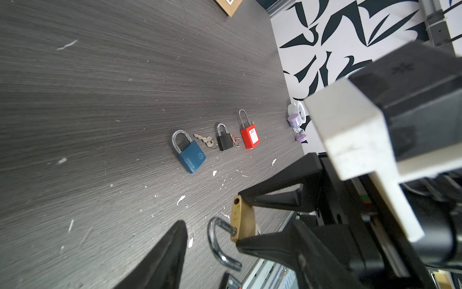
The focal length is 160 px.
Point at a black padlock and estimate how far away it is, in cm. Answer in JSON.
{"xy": [225, 141], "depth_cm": 31.8}
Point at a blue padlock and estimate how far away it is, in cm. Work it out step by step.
Pixel: (191, 157)
Edge pixels: (174, 132), (199, 166)
Size in the image = √((199 - 174)² + (166 - 132)²) = 42 px
Real size ≈ 6.2 cm
Distance = focal length × real size / size in the image = 160 × 6.2 / 42 = 23.6 cm
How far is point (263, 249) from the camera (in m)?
0.116
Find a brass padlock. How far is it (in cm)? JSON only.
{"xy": [242, 211], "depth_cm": 14.1}
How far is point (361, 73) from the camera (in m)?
0.067
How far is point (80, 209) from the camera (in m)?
0.157
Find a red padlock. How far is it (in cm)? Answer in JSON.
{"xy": [249, 134], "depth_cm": 37.0}
